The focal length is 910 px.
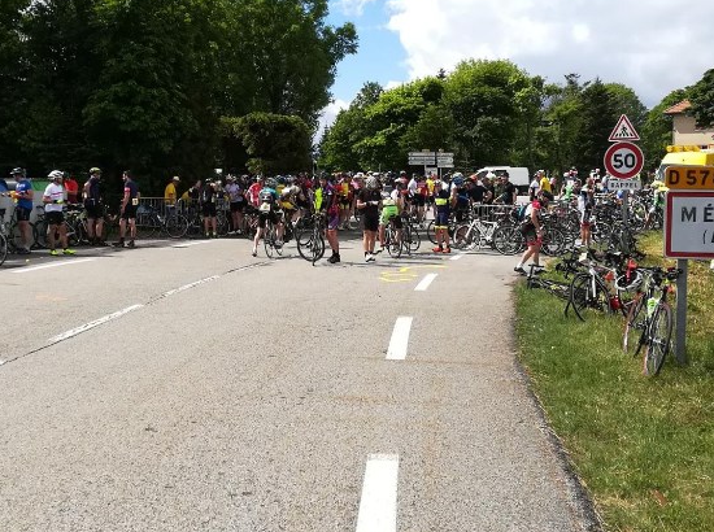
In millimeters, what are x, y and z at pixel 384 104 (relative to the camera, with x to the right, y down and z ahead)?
(2338, -13623, 75681)

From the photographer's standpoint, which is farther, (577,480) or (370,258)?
(370,258)

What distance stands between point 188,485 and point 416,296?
8858 millimetres

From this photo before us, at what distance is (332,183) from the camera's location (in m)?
22.8

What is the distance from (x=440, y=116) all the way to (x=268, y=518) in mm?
66940

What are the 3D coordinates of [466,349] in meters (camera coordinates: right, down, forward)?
(1.13, 0.86, 9.47)

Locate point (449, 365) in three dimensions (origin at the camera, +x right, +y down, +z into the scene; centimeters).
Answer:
(87, 92, 861)

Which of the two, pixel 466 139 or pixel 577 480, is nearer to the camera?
pixel 577 480

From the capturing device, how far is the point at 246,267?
682 inches

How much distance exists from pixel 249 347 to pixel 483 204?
1659cm

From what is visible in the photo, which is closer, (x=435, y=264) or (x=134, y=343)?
(x=134, y=343)

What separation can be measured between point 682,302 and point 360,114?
71.1 m

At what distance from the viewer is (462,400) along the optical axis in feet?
23.7

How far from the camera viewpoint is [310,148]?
166 feet

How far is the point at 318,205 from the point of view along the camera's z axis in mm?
18442

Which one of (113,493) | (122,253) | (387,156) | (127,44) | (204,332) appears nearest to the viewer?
(113,493)

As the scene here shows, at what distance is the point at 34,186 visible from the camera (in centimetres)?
2353

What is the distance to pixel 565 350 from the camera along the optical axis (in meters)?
9.21

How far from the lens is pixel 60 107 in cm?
3086

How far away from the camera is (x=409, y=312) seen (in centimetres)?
1200

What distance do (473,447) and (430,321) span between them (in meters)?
5.37

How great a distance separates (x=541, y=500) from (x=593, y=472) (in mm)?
579

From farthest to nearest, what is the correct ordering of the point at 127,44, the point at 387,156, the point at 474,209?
the point at 387,156, the point at 127,44, the point at 474,209
